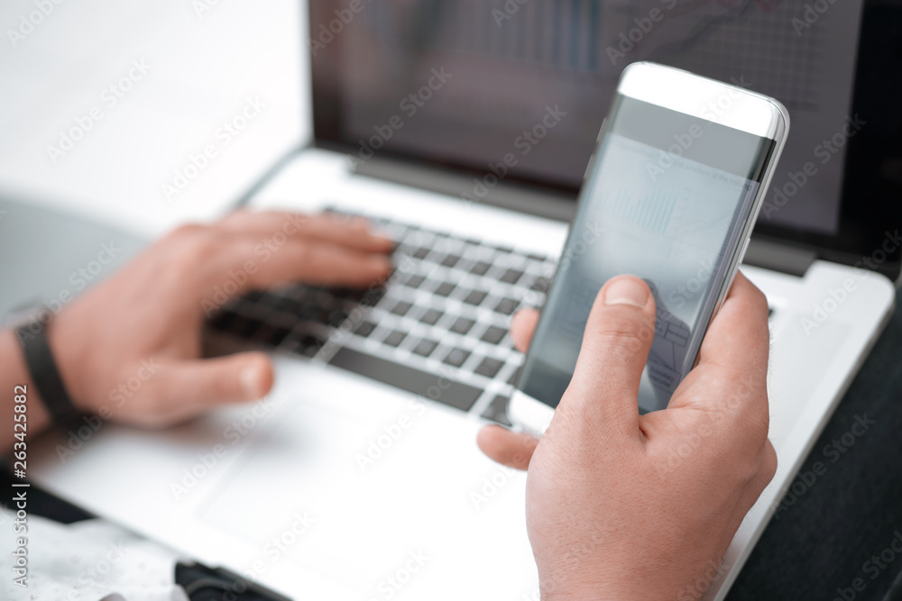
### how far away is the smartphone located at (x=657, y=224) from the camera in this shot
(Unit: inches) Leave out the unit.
18.1

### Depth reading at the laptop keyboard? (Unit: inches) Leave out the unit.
21.9

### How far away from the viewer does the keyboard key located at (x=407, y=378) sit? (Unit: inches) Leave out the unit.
20.8

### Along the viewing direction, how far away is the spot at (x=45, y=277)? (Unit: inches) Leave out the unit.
25.8

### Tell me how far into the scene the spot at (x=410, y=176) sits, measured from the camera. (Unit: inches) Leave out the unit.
24.9

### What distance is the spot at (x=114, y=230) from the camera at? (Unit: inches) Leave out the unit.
26.5

